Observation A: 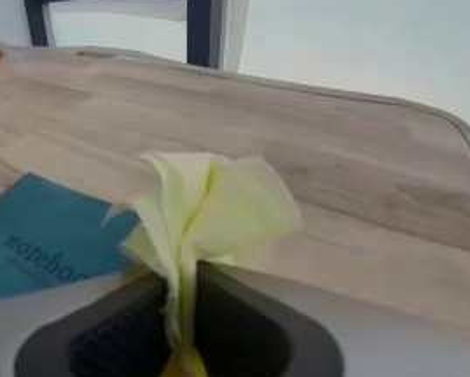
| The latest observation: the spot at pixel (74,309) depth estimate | 6.5 centimetres. |
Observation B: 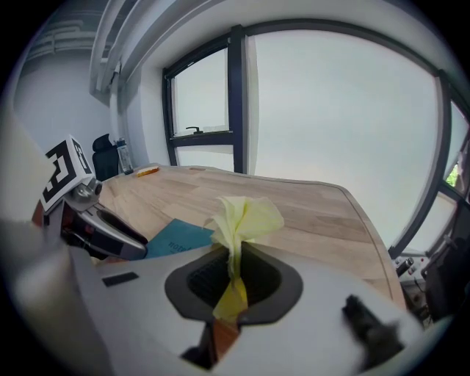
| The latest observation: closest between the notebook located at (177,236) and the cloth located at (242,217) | The cloth. |
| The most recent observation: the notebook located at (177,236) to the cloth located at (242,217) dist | 12.9 centimetres. |
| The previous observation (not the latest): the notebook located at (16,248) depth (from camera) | 12.0 centimetres. |
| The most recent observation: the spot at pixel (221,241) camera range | 9.3 centimetres. |
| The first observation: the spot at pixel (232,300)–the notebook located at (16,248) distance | 12.5 centimetres. |
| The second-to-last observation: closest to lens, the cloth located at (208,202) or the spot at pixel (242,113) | The cloth located at (208,202). |
